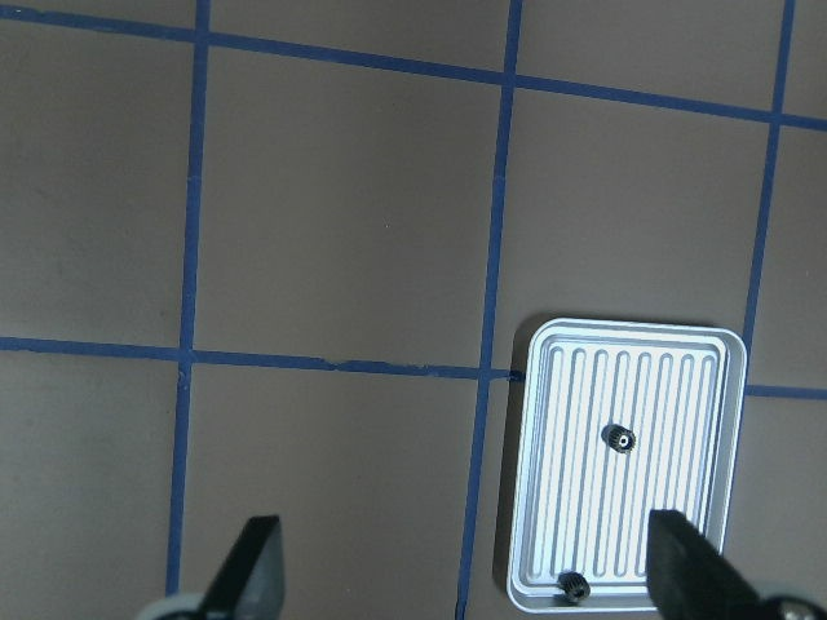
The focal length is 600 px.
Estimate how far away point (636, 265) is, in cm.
51.4
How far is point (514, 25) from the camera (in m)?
0.479
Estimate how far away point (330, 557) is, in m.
0.503
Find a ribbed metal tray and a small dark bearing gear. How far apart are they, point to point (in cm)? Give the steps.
Ribbed metal tray: at (671, 388), depth ≈ 52.8 cm
Small dark bearing gear: at (622, 439), depth ≈ 52.1 cm
Gap across the image ≈ 6.3 cm
Depth gap = 52.8 − 52.1 = 0.7 cm
Distance = √(gap across the image² + depth gap²) = √(6.3² + 0.7²) = 6.3 cm
